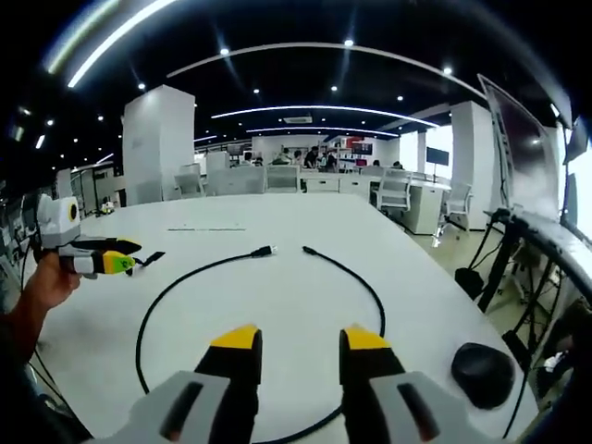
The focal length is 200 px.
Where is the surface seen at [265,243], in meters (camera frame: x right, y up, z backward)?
(-0.076, -0.022, -0.435)

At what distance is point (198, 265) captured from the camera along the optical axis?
1.101 ft

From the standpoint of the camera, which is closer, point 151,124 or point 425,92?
point 151,124

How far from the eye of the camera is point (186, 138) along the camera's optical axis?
2710 millimetres

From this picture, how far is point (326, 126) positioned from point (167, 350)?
624.2cm

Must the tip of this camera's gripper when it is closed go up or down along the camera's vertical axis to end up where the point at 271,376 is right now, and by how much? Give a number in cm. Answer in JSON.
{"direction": "down", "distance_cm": 7.8}

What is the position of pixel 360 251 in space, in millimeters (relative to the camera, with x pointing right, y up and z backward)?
(130, -36, -392)

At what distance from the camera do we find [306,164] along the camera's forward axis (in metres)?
5.60

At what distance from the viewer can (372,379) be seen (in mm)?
56

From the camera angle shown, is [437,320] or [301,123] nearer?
[437,320]

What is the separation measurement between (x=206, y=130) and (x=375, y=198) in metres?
5.55

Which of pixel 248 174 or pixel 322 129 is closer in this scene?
pixel 248 174

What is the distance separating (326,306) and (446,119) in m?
6.15

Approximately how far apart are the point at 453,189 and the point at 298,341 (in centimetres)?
323.2

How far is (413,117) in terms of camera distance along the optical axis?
13.627 ft

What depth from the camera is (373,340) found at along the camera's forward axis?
0.08 meters

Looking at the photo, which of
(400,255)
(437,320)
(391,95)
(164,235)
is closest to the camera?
(437,320)

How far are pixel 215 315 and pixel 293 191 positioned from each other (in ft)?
7.25

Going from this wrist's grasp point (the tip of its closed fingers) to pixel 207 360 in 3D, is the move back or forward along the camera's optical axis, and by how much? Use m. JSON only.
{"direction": "back", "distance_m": 0.060}

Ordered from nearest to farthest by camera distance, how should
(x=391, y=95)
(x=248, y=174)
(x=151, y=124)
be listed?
(x=248, y=174) → (x=151, y=124) → (x=391, y=95)

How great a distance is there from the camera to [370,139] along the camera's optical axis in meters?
5.34

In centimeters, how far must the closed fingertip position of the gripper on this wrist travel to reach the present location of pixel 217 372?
8.1

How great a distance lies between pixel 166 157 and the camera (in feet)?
7.55

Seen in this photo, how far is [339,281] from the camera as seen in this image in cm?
29.5

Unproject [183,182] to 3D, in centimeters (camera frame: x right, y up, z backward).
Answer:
(-166.2, 74.5, -238.6)

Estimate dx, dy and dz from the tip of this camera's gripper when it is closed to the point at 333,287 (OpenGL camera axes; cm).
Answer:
(4.1, -2.5, -15.4)

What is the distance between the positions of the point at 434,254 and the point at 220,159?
307.4cm
